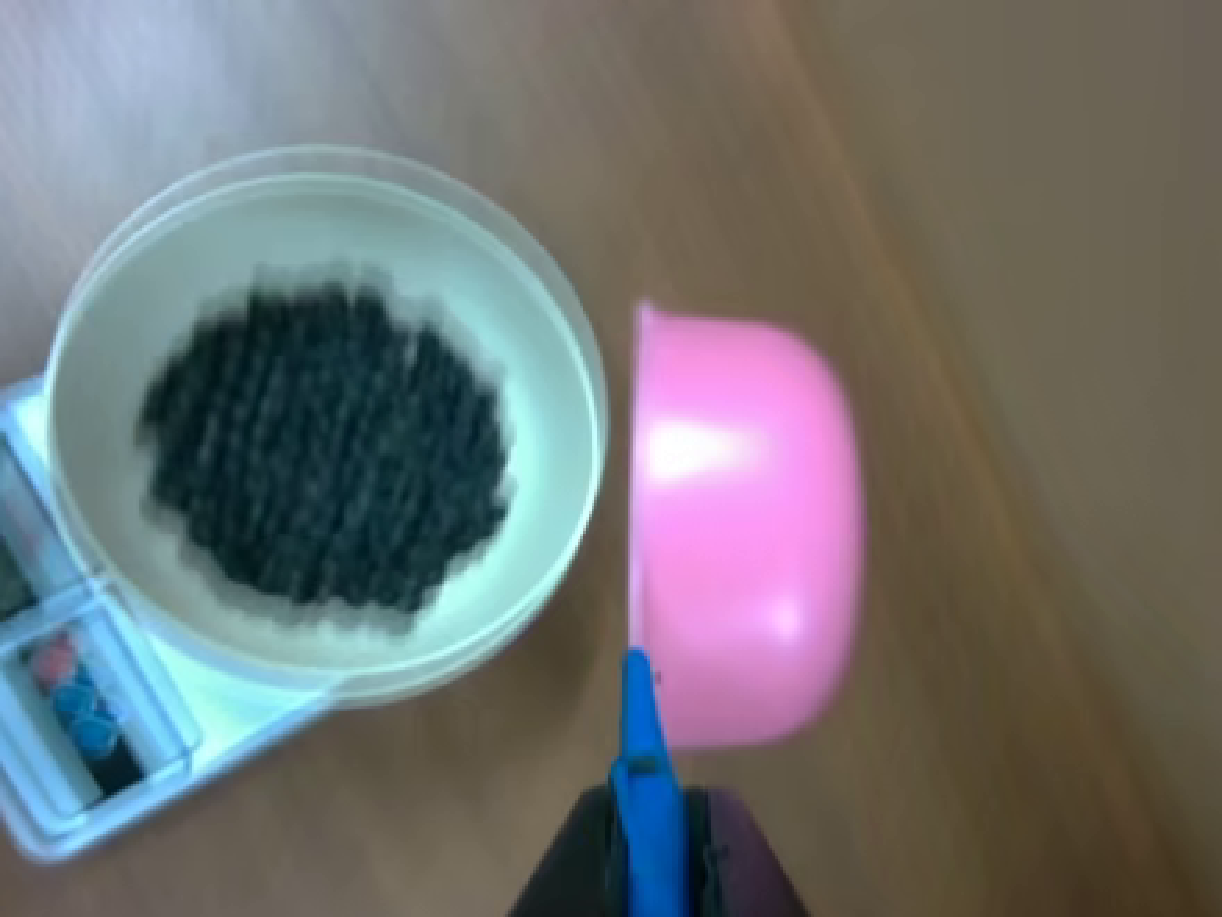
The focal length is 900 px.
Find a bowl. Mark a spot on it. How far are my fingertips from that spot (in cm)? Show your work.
Where the fingertips would meet: at (661, 829), depth ≈ 9.5 cm
Bowl: at (312, 212), depth ≈ 30.1 cm
Ahead = object depth - fingertip depth = 30.1 - 9.5 = 20.6 cm
Right of the fingertips ≈ -11.8 cm
Down from the fingertips ≈ -13.1 cm
Total distance = √(ahead² + right² + down²) = √(20.6² + (-11.8)² + (-13.1)²) = 27.1 cm
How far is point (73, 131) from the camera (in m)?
0.354
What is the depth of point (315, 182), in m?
0.288
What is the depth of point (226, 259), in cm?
30.1
